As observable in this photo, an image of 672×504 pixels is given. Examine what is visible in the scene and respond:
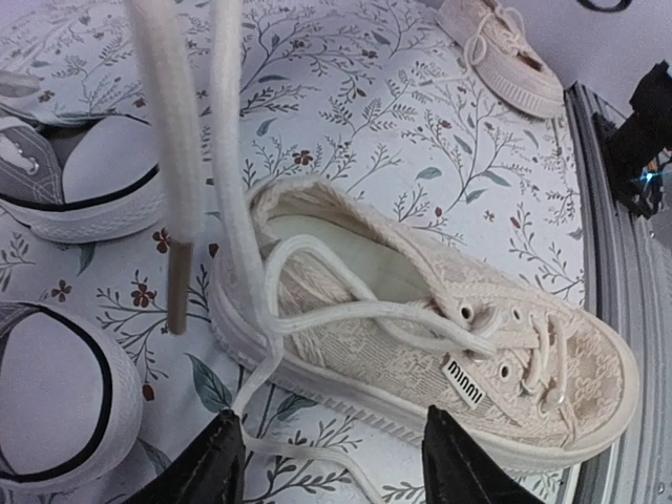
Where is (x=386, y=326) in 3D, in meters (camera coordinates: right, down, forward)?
(0.019, 0.027, 0.121)

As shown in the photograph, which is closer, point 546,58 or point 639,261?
point 639,261

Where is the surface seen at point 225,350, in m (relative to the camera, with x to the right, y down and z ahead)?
(-0.050, 0.048, 0.157)

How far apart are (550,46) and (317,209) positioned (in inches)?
24.12

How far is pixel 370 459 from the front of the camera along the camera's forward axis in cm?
15.0

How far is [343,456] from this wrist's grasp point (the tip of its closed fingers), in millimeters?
72

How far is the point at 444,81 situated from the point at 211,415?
0.363 metres

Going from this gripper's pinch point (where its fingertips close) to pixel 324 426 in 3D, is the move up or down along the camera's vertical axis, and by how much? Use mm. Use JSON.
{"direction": "down", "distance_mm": 33}

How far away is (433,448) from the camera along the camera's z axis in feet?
0.257

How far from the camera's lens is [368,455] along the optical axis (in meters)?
0.151

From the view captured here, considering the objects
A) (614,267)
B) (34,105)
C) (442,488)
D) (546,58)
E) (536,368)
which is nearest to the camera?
(442,488)

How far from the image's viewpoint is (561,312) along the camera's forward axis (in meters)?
0.157

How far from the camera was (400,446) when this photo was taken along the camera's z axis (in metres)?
0.156

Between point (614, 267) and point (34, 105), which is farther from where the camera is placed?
point (614, 267)

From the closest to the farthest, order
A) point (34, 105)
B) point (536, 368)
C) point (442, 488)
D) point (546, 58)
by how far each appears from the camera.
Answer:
1. point (442, 488)
2. point (536, 368)
3. point (34, 105)
4. point (546, 58)

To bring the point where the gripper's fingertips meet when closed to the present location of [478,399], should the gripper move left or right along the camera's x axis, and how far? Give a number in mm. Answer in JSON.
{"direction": "right", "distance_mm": 57}

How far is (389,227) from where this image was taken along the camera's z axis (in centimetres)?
13.2

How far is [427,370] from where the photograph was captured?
122 mm

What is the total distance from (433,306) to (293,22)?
1.163ft

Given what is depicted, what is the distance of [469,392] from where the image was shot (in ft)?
0.405

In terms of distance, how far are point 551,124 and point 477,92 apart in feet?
0.360

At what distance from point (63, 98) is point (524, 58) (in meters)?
0.481

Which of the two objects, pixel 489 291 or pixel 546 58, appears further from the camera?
pixel 546 58

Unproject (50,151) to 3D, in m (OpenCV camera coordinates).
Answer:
(-0.143, -0.048, 0.139)

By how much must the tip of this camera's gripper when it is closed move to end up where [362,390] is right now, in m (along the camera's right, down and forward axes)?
(0.011, 0.002, 0.035)

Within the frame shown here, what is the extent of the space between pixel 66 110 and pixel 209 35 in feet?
0.522

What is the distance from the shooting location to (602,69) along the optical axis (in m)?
0.459
